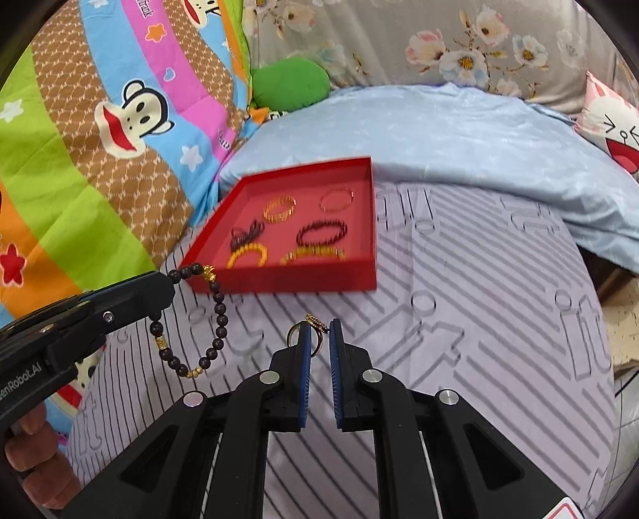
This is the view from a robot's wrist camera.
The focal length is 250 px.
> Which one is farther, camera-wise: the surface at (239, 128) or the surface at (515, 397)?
surface at (239, 128)
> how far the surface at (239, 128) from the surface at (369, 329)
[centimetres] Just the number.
66.6
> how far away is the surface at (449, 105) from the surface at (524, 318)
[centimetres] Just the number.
76.6
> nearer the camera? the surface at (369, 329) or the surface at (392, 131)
surface at (369, 329)
